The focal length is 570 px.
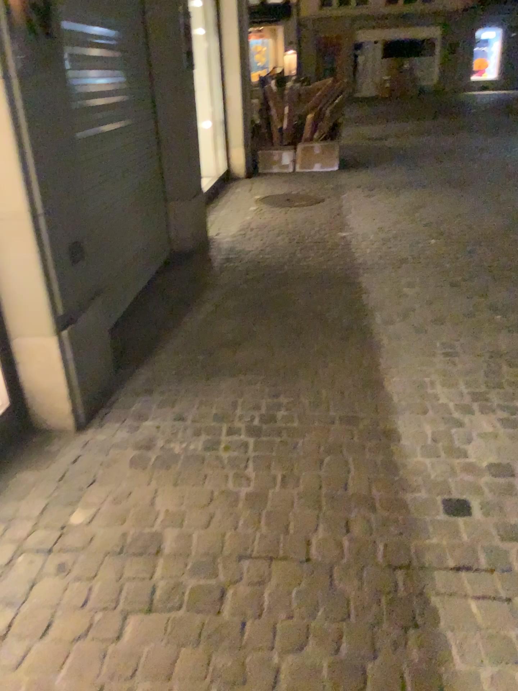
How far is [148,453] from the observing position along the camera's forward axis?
7.35 ft

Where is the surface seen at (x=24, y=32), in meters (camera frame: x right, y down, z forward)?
(-0.78, -1.02, 1.92)

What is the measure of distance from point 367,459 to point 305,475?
0.86 ft

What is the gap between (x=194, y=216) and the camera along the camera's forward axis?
4.67 m

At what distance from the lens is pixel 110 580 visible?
5.50 feet

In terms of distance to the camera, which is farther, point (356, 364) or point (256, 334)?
point (256, 334)

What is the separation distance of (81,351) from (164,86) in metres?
2.53

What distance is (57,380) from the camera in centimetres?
224

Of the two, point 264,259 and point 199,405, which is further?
point 264,259

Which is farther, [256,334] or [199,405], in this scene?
[256,334]

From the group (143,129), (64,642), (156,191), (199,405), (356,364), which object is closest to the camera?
(64,642)

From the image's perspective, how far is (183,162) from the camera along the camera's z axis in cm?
442

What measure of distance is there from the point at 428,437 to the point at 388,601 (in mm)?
859

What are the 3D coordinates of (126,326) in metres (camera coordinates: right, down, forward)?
(-0.77, -0.07, 3.35)

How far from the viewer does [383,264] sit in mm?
4340

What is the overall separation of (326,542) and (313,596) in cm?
21

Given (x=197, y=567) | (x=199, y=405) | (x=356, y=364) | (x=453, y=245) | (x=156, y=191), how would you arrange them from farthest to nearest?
1. (x=453, y=245)
2. (x=156, y=191)
3. (x=356, y=364)
4. (x=199, y=405)
5. (x=197, y=567)

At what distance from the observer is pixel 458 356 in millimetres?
2975

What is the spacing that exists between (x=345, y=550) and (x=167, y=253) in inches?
126

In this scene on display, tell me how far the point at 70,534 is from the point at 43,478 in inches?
13.3

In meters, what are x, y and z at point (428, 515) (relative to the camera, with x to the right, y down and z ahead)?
(0.57, 0.59, 1.90)

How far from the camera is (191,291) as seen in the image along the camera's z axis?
153 inches

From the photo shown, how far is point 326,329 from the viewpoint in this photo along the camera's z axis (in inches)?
129
